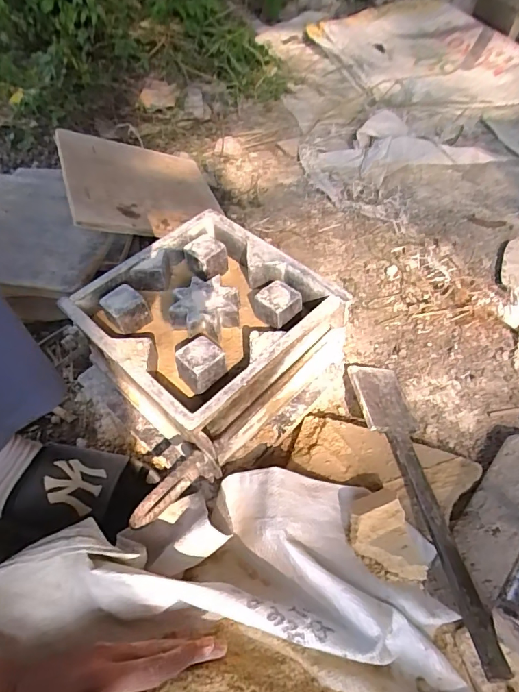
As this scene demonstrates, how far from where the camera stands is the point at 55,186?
2.419 feet

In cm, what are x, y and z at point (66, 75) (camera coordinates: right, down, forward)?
(-40.9, -57.1, 95.7)

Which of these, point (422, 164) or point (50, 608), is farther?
point (422, 164)

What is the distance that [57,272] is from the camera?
2.036ft

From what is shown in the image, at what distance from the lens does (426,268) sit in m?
0.701

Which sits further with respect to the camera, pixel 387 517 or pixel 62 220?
pixel 62 220

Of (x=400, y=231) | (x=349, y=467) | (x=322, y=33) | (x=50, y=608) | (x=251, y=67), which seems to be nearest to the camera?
(x=50, y=608)

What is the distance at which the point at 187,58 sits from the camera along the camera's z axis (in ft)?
3.434

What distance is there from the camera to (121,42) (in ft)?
3.408

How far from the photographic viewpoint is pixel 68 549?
1.180 feet

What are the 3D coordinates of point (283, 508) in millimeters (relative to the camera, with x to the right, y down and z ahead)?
(23, 155, 432)

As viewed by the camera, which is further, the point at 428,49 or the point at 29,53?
the point at 428,49

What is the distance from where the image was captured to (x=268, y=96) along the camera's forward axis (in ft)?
3.546

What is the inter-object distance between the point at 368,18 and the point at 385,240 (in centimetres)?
99.1

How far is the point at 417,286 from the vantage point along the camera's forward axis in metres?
0.680

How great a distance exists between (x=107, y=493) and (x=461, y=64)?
51.95 inches

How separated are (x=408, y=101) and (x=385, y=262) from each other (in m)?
0.477

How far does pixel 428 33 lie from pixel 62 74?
3.275 feet

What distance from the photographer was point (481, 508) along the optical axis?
46.5 centimetres

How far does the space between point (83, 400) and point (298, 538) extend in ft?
1.081

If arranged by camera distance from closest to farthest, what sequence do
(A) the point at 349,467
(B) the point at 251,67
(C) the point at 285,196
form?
(A) the point at 349,467 < (C) the point at 285,196 < (B) the point at 251,67

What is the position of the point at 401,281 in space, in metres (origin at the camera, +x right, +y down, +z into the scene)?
(0.217, -0.098, 0.691)

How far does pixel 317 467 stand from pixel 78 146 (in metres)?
0.611
